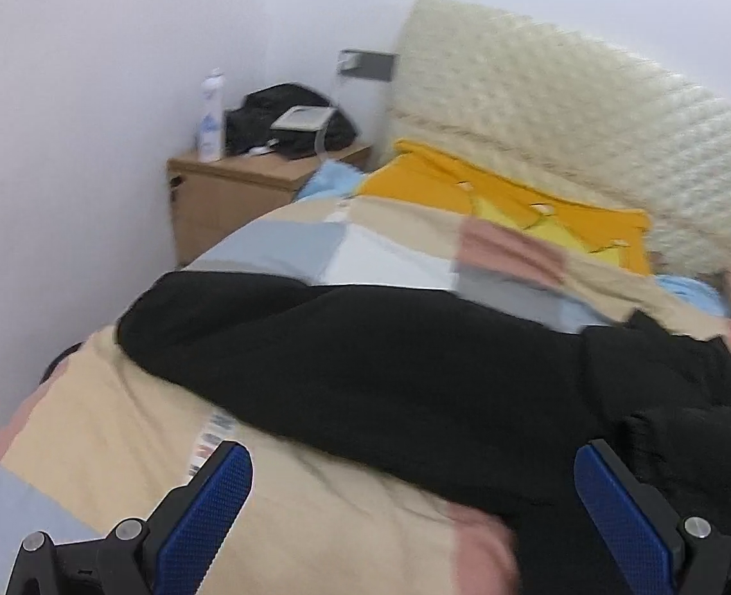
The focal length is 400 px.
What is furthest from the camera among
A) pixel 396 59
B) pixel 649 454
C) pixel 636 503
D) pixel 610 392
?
pixel 396 59

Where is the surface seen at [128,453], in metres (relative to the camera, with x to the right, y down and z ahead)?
(-0.209, 0.126, 0.276)

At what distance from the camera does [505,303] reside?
53.8 centimetres

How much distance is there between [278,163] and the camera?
34.75 inches

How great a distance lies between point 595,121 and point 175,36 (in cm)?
102.0

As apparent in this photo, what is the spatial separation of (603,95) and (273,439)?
3.096 ft

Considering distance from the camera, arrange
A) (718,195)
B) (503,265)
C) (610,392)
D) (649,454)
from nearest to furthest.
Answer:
1. (649,454)
2. (610,392)
3. (503,265)
4. (718,195)

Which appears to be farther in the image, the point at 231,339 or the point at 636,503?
the point at 231,339

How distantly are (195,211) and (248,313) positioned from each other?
665mm

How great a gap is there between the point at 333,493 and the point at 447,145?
83.5 cm

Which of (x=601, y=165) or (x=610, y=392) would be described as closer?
(x=610, y=392)

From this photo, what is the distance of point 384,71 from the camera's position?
3.258 ft

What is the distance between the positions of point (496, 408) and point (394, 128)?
82.4 cm

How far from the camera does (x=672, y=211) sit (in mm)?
741

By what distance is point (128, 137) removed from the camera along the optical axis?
2.445 feet

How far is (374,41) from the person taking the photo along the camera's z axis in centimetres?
95.4

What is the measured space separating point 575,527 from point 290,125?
1030 millimetres

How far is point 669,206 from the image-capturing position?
2.428 feet

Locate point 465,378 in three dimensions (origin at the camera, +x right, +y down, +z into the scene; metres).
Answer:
(0.085, 0.069, 0.326)

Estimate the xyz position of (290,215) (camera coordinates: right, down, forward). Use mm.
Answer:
(-134, -144, 682)

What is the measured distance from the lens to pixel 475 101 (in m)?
0.837

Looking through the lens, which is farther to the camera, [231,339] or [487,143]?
[487,143]

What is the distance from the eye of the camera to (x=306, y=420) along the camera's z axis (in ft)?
1.008
